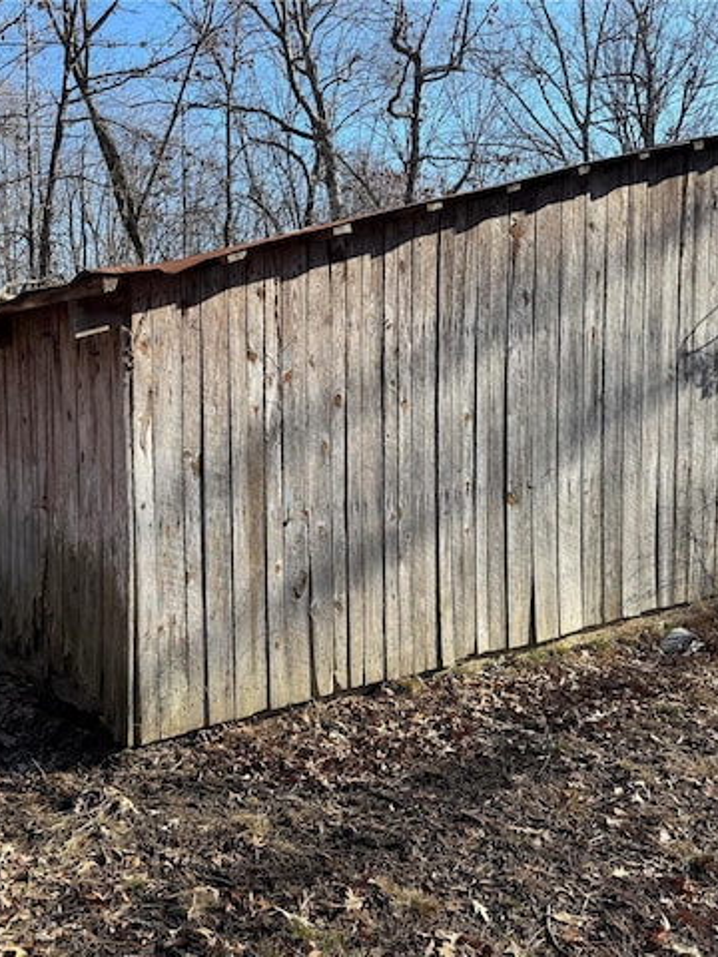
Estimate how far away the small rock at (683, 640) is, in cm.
658.0
